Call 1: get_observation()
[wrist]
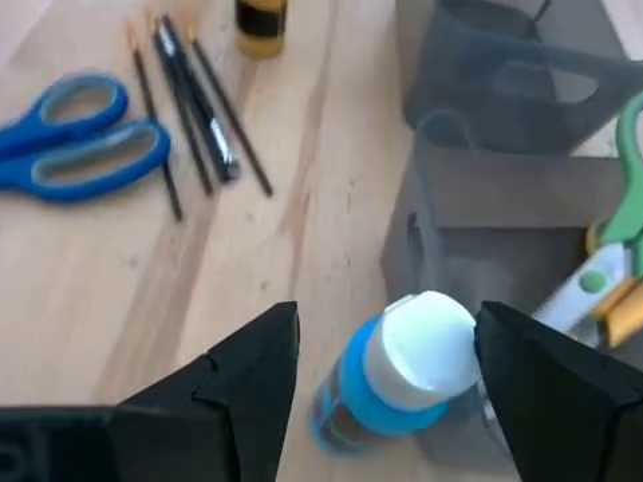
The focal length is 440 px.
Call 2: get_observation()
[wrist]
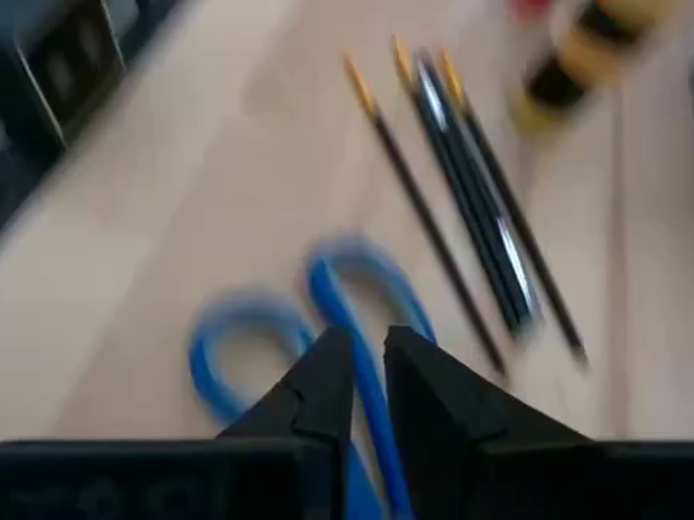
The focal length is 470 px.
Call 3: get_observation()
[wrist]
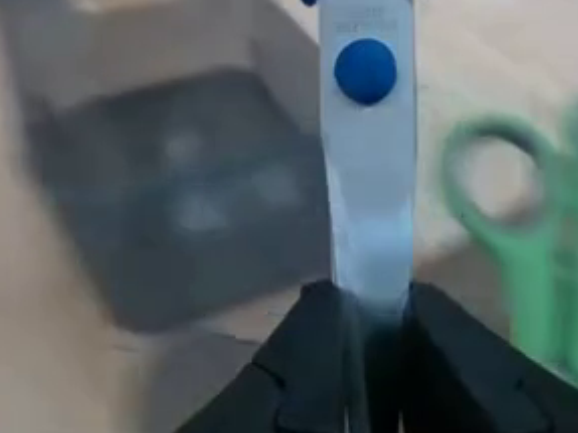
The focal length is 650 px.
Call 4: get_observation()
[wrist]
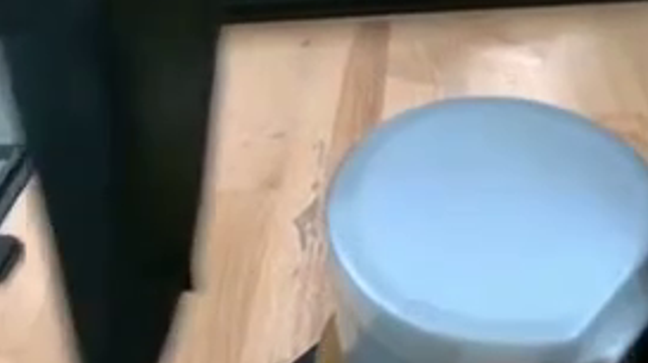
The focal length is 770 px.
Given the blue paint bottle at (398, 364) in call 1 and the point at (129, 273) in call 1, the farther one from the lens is the point at (129, 273) in call 1.
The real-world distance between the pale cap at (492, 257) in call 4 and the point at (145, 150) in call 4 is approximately 3.1 cm.
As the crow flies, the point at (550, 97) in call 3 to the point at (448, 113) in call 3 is 6.2 cm.
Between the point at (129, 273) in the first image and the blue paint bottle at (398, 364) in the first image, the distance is 15.6 cm.
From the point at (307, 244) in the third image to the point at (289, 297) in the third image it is 2.9 cm.
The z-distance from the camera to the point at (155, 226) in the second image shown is 16.8 cm.
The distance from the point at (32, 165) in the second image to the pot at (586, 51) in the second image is 22.7 cm.
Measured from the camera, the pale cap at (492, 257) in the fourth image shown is 5.9 cm away.
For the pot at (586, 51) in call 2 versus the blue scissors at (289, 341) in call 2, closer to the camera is the blue scissors.
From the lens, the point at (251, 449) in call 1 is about 7.0 cm away.
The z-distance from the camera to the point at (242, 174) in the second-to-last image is 21.3 cm.
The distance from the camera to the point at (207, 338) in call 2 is 15.3 cm.
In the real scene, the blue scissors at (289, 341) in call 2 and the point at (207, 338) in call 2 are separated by 2.8 cm, point to point.
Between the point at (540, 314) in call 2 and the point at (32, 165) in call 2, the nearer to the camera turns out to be the point at (32, 165) in call 2.
